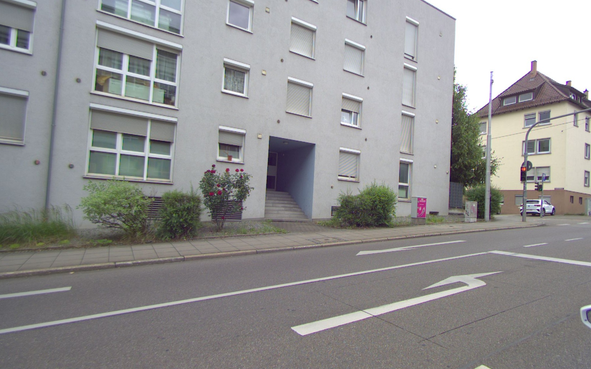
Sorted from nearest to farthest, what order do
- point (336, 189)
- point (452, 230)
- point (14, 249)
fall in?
point (14, 249)
point (452, 230)
point (336, 189)

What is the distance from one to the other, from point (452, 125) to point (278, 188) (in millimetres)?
13337

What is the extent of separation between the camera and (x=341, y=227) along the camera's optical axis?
12.3 meters

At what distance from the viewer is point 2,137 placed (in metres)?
9.42

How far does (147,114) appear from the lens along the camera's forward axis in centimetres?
1128

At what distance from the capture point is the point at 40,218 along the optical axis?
8891 mm

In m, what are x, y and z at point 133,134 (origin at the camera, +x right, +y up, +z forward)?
(-5.94, 1.77, 11.37)

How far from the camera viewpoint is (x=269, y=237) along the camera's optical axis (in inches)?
386

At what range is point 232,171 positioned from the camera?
12.9 metres

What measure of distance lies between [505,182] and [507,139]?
4.81m

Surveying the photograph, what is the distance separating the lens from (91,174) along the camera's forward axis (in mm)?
10562

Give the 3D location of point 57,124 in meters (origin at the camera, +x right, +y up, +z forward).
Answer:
(-7.65, 1.85, 9.94)

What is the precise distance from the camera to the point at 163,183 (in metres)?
11.6

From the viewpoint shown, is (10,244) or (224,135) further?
(224,135)

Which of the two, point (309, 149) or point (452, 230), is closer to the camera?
point (452, 230)

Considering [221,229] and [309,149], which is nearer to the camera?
[221,229]

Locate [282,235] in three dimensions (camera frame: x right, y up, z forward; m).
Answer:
(-0.44, -1.62, 10.17)

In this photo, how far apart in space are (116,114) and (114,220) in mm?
3610

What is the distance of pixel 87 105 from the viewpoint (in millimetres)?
10385

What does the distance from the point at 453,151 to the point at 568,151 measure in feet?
68.1

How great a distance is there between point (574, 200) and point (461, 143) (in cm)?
2226

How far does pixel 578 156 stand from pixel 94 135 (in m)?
43.6

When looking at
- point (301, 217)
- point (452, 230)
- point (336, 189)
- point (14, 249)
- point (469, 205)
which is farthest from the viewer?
point (469, 205)
